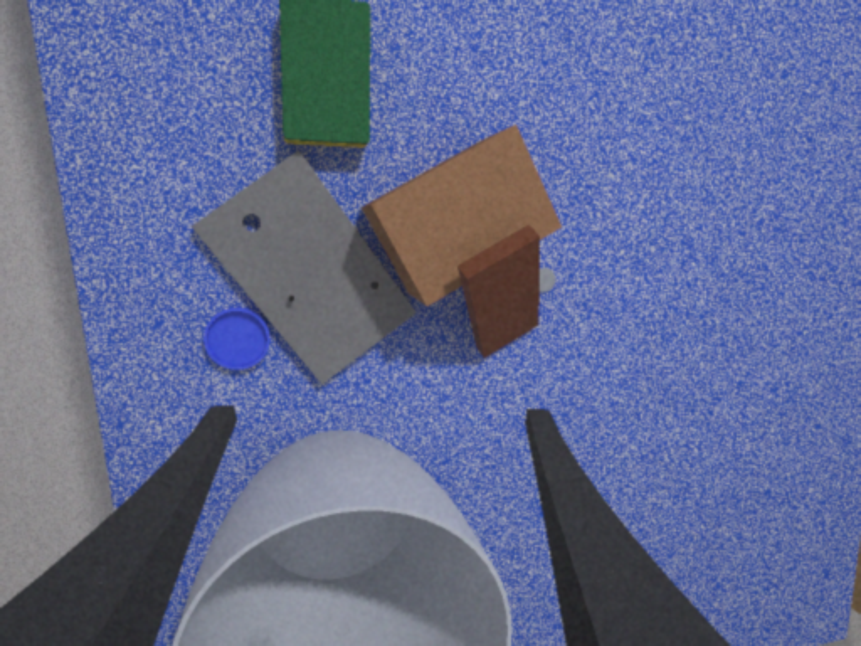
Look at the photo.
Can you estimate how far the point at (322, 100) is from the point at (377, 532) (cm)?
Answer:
About 40.9 centimeters
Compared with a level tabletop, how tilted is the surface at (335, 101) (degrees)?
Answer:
About 0°
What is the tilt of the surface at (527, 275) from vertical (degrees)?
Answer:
About 45°
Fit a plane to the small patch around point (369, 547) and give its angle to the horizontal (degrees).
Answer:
About 0°
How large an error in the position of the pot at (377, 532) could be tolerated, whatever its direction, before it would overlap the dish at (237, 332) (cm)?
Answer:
About 7.9 centimeters
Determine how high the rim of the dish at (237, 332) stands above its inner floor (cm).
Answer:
About 0.8 centimeters
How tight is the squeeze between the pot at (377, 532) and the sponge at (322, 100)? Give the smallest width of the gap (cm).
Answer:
About 24.7 centimeters
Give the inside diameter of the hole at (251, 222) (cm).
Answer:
About 1.5 centimeters
